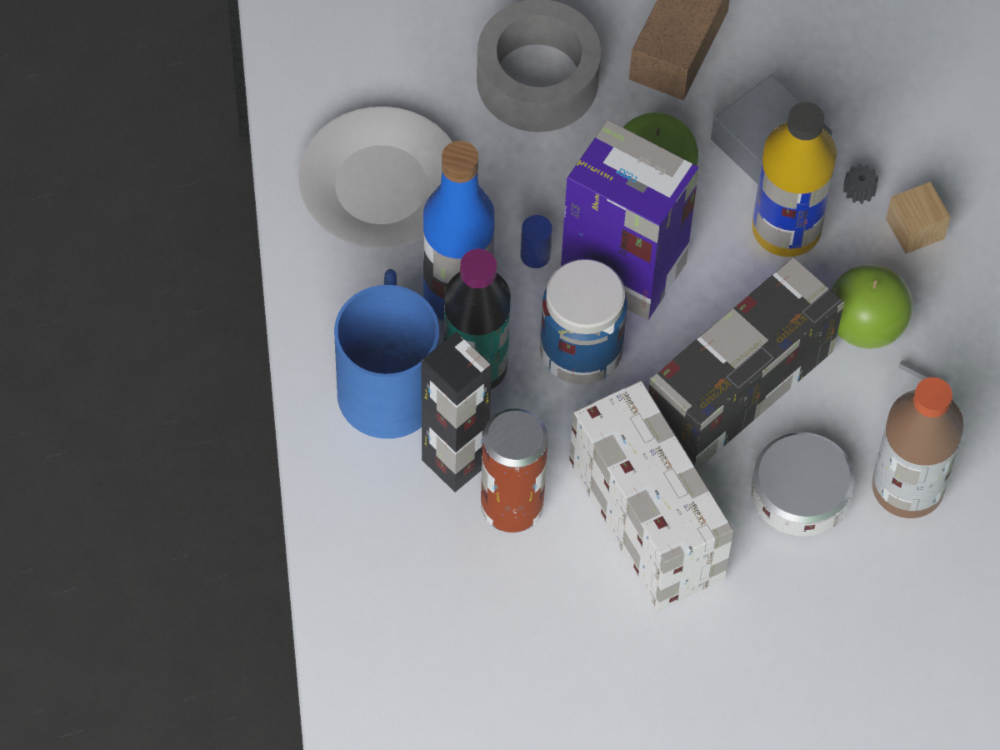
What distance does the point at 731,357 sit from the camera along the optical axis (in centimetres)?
297.9

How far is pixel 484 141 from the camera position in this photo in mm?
3178

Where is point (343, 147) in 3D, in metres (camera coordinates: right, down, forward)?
(-0.139, -0.202, 3.162)

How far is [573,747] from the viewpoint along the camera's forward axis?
114.56 inches

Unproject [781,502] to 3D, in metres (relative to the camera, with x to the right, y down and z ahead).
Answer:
(0.235, 0.107, 2.978)

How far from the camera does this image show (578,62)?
10.501 feet

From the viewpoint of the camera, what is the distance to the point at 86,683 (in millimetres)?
3783

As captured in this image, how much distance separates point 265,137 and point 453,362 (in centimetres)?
40.8

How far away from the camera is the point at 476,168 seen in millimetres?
2904

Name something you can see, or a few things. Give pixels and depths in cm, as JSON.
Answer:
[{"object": "plate", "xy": [372, 175], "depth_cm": 315.5}]

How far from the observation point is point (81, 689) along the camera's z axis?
12.402 feet

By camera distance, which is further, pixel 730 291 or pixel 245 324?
pixel 245 324

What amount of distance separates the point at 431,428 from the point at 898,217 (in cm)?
47.2

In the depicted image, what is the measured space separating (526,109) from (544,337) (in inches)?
9.34

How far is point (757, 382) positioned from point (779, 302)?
74 mm

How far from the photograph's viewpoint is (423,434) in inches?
117.37

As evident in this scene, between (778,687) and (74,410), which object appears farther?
(74,410)

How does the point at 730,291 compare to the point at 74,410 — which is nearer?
the point at 730,291
